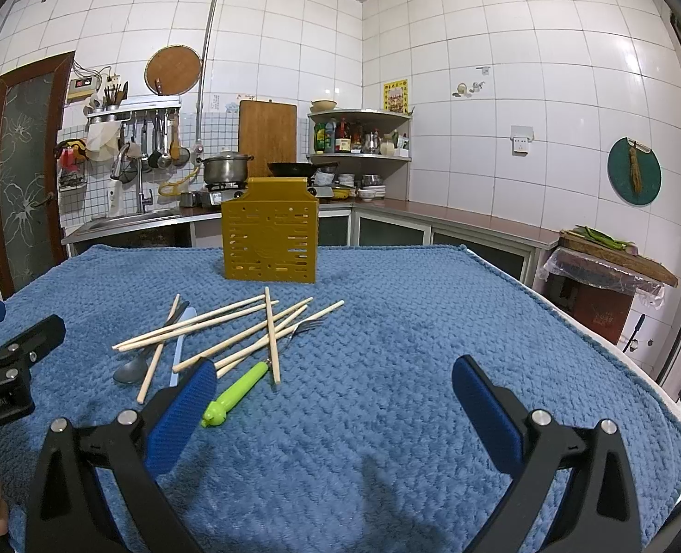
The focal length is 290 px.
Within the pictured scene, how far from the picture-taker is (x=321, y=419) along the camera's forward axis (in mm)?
204

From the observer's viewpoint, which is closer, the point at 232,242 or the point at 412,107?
the point at 232,242

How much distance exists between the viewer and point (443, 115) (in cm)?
157.6

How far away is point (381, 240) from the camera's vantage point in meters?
1.513

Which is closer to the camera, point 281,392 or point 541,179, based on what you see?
point 281,392

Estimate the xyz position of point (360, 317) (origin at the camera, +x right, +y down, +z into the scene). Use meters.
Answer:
(0.025, 0.051, 0.353)

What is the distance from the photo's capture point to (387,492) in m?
0.145

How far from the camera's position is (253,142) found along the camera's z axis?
1662mm

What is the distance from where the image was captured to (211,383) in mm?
98

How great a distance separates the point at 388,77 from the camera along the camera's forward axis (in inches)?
71.60

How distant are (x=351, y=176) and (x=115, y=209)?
163.9 cm

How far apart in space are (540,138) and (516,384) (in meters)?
1.532

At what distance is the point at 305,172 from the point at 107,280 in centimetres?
132.9

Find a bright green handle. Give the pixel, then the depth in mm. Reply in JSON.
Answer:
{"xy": [235, 394], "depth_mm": 213}

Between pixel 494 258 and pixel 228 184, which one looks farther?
pixel 228 184

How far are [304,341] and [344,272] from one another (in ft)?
0.751

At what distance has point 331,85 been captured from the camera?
6.173ft

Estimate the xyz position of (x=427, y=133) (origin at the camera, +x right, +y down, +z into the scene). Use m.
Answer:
(0.602, -0.977, 1.718)
